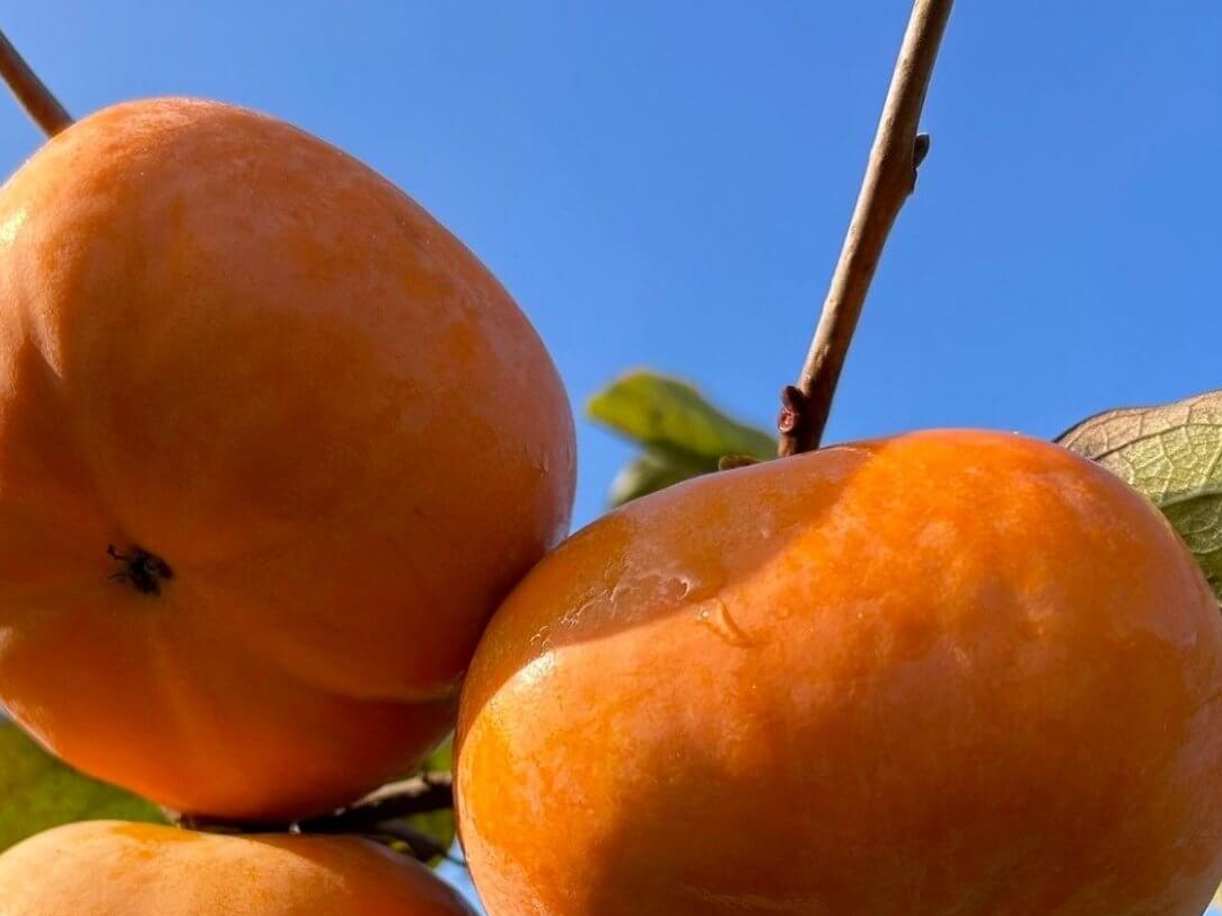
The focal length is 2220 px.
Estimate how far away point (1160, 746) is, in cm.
20.6
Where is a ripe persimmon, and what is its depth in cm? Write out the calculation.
Position in the image: (225, 458)
Edge pixels: (129, 105), (314, 810)
Span in pixels = sqrt((314 - 129)^2 + (810 - 105)^2) = 729 px
Actual span: about 7.6 cm
Distance = focal length * actual span / span in pixels = 2220 * 7.6 / 729 = 23.1 cm
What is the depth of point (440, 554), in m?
0.232
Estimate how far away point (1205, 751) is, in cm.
20.9
